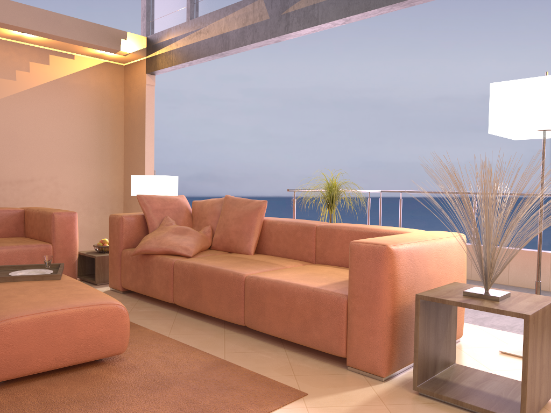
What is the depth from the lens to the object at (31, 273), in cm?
289.8
